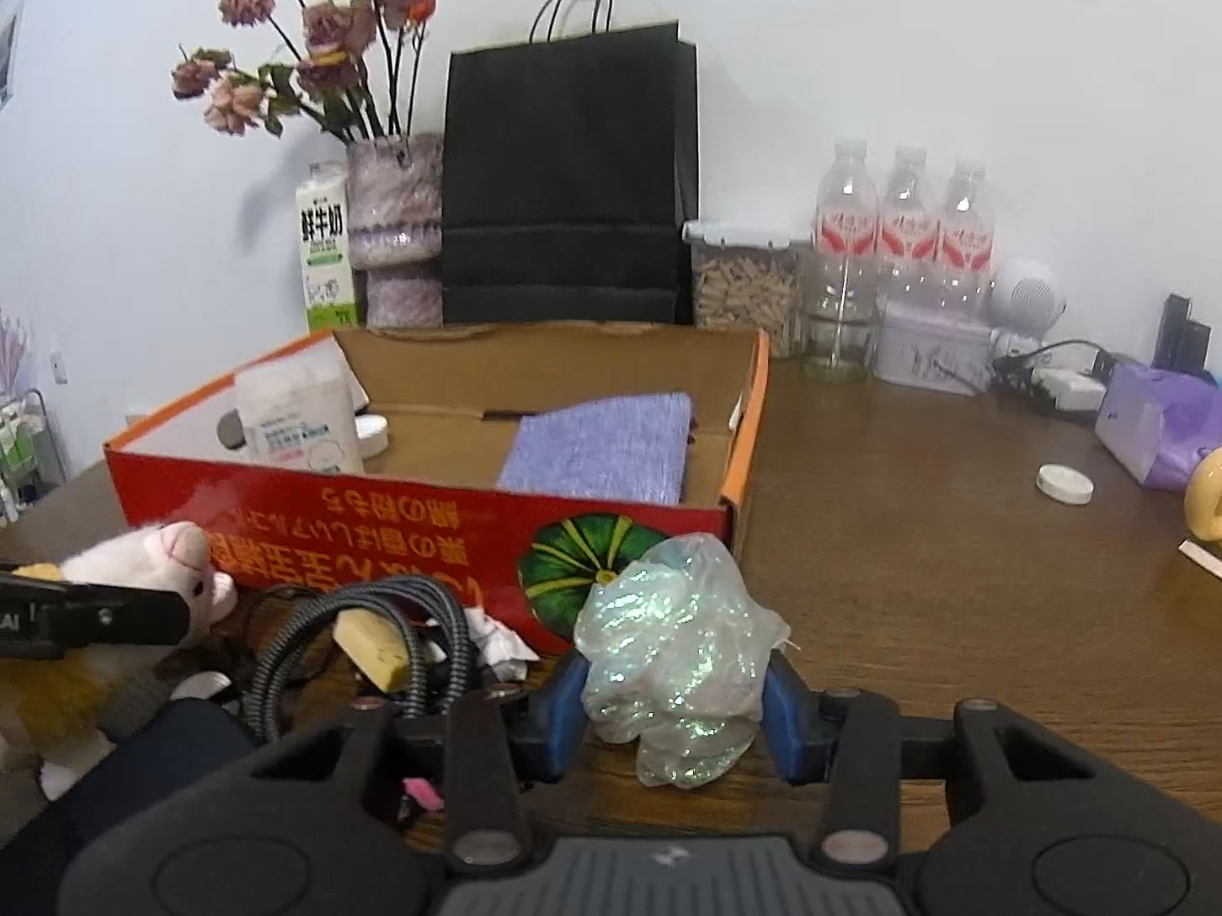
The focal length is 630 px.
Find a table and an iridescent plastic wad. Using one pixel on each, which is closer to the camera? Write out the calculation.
Table: at (968, 582), depth ≈ 27.1 cm
Iridescent plastic wad: at (674, 649), depth ≈ 12.6 cm
Comparison: 12.6 < 27.1
Closer: iridescent plastic wad
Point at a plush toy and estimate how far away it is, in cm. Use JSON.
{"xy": [168, 565], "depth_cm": 16.4}
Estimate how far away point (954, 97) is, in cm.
49.8
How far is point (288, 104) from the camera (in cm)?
48.2
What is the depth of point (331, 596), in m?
0.20
